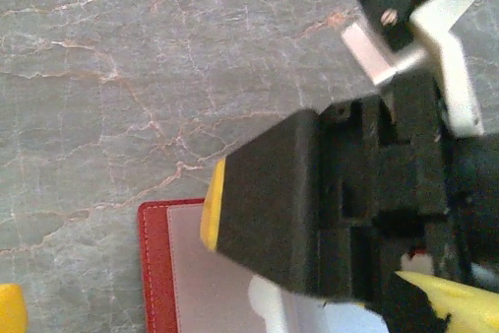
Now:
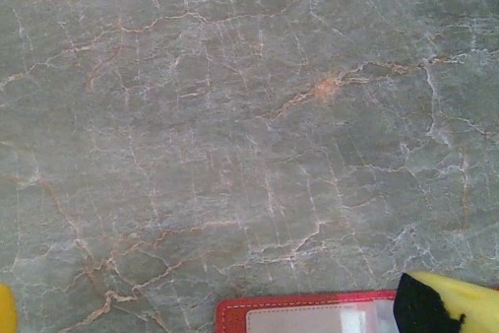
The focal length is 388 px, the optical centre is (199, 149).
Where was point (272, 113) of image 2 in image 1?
[297, 35]
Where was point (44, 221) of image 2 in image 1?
[123, 107]
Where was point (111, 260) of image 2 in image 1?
[180, 138]
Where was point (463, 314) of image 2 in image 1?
on the gripper
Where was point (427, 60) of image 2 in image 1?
hidden
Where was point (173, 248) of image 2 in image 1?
[228, 131]
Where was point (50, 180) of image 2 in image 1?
[126, 77]
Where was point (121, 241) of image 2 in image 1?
[187, 124]
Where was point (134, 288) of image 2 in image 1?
[199, 160]
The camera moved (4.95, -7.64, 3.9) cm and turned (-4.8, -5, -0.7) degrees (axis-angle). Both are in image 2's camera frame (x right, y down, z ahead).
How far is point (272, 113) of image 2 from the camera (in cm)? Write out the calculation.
In image 1: (297, 35)
Lens distortion: small
Without the rotation = (297, 35) rotated by (4.8, 5, 0.7) degrees = (339, -3)
Shift in y = -3 - 113 = -116 px
Pixels from centre = -3 - 149 = -152 px
Depth = (focal length * move down - pixels from centre * move ahead) / shift = (388 * (-7.64) - (-152) * 3.9) / (-116) = (-2964.32 - (-592.8)) / (-116) = -2371.52 / (-116) = 20.4 cm
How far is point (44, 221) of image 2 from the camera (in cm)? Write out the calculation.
In image 1: (123, 107)
Lens distortion: small
Without the rotation = (123, 107) rotated by (4.8, 5, 0.7) degrees = (158, 74)
Shift in y = 74 - 221 = -147 px
Pixels from centre = 74 - 149 = -75 px
Depth = (focal length * move down - pixels from centre * move ahead) / shift = (388 * (-7.64) - (-75) * 3.9) / (-147) = (-2964.32 - (-292.5)) / (-147) = -2671.82 / (-147) = 18.2 cm
